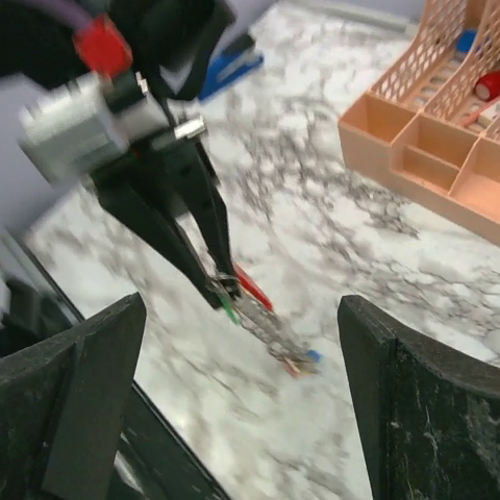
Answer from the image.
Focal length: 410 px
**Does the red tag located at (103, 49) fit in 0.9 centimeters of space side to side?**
No.

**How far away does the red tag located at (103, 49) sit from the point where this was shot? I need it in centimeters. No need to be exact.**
17

